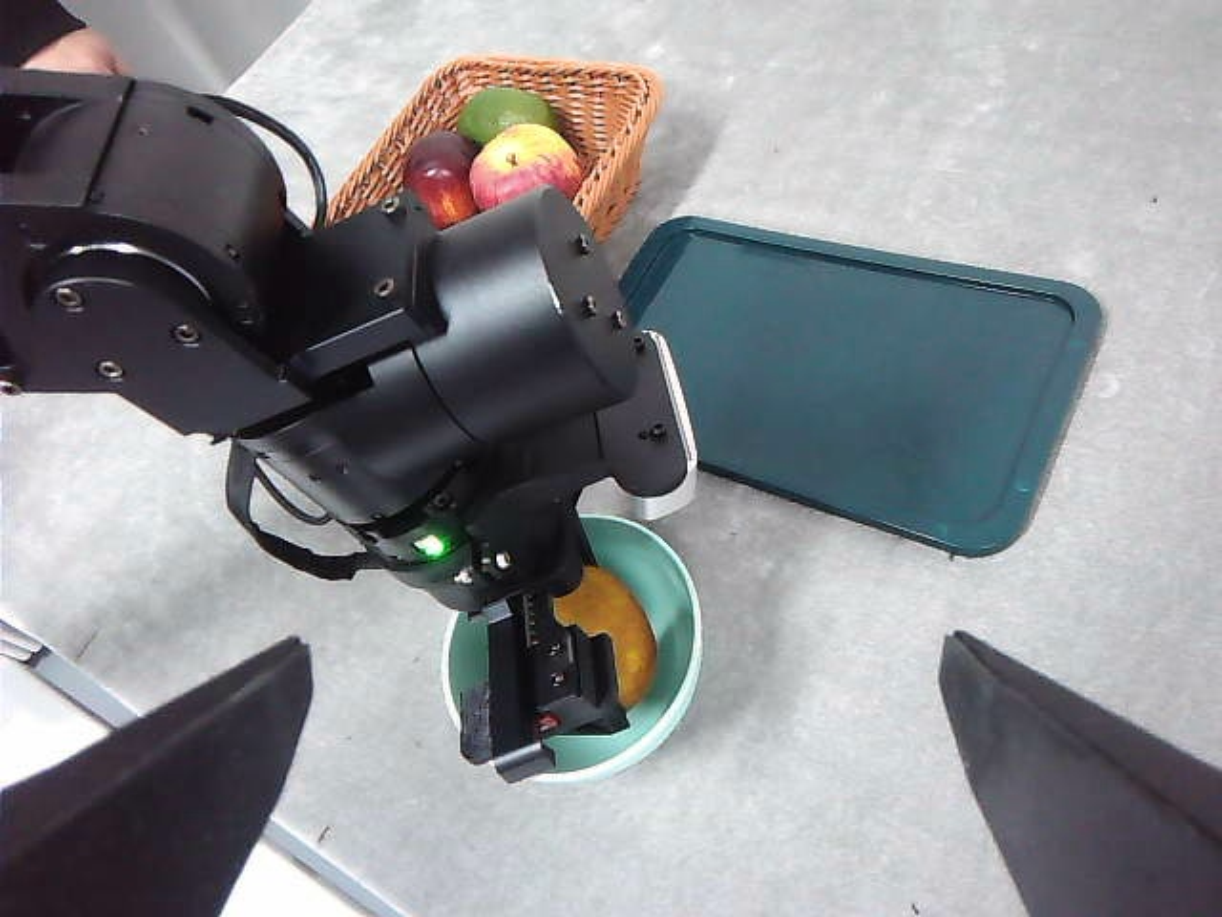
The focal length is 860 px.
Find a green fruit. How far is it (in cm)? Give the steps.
Location: (493, 109)
Edge pixels: (459, 120), (547, 104)
Size in pixels = √((547 − 459)² + (120 − 104)²) = 89 px
True size ≈ 6.3 cm
Depth = focal length × true size / size in pixels = 860 × 6.3 / 89 = 60.9 cm
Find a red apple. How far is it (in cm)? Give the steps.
Location: (527, 157)
Edge pixels: (472, 171), (574, 157)
Size in pixels = √((574 − 472)² + (171 − 157)²) = 103 px
True size ≈ 6.4 cm
Depth = focal length × true size / size in pixels = 860 × 6.4 / 103 = 53.4 cm
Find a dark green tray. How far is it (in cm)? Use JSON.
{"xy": [892, 392], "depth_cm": 45.4}
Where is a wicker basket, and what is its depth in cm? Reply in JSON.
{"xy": [604, 104], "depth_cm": 58.5}
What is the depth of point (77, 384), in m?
0.21
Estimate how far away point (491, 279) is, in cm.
21.7
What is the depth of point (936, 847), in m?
0.35
